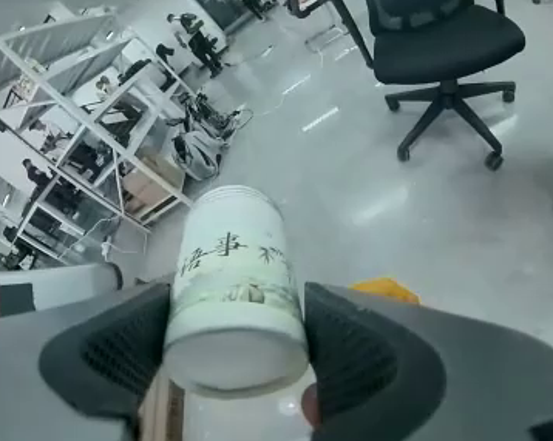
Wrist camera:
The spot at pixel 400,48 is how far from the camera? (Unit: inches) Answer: Close to 27.4 in.
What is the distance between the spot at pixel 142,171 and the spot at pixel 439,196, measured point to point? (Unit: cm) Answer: They're about 175.9 cm apart.
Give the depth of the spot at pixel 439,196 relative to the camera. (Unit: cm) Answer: It's 85.9 cm away.
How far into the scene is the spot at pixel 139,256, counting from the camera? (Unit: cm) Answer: About 180.3 cm from the camera.
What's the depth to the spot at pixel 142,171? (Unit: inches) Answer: Looks like 58.8 in.
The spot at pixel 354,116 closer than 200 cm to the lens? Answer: yes
